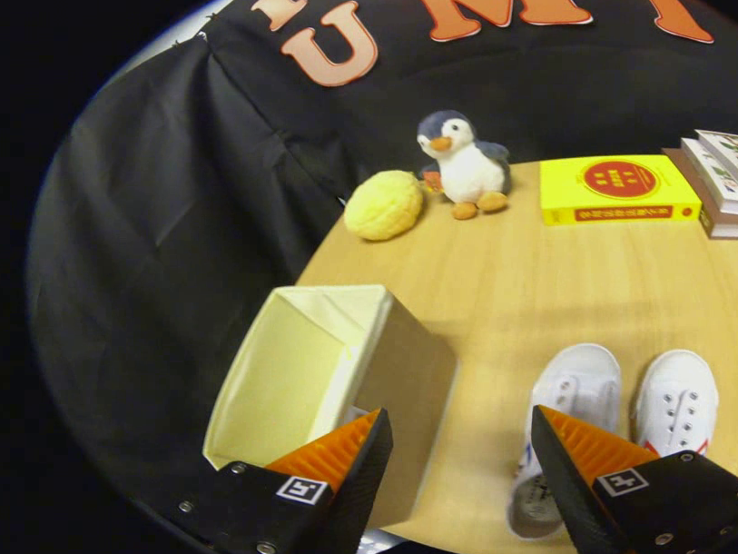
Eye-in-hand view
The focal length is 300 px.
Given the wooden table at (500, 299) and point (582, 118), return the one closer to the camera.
The wooden table at (500, 299)

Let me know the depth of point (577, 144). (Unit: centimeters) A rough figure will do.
Roughly 49 cm

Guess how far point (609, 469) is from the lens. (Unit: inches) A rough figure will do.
Roughly 2 in

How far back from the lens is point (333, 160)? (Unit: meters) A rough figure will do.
Roughly 0.97 m

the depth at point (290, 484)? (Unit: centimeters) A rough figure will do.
Roughly 7 cm

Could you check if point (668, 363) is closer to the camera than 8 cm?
No

